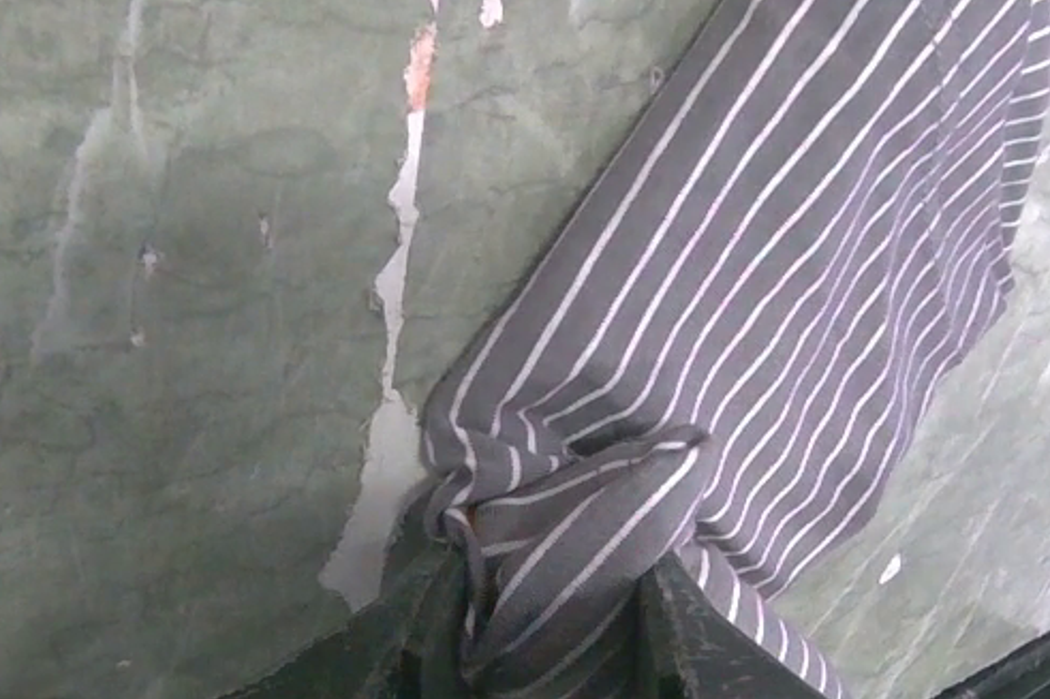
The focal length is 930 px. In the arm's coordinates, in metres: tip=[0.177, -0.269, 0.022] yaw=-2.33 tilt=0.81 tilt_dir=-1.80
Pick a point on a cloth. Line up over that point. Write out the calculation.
Cloth: pixel (678, 402)
Going straight down, the gripper lands at: (511, 514)
Offset right in the picture ≈ 0.024 m
Offset up in the picture ≈ 0.018 m
Picture right, in the arm's axes = (cos(yaw), sin(yaw)) = (cos(-2.33), sin(-2.33)) = (-0.688, -0.725)
Picture up, in the arm's axes = (-sin(yaw), cos(yaw)) = (0.725, -0.688)
Move = offset right × picture right + offset up × picture up = 0.024 × (-0.688, -0.725) + 0.018 × (0.725, -0.688) = (-0.003, -0.030) m
New position = tip + move = (0.177, -0.269) + (-0.003, -0.030) = (0.174, -0.299) m
Distance to move = √((-0.003)² + (-0.030)²) = 0.030 m
Lined up already (within 0.02 m)? 0.030 ≥ 0.02, so no
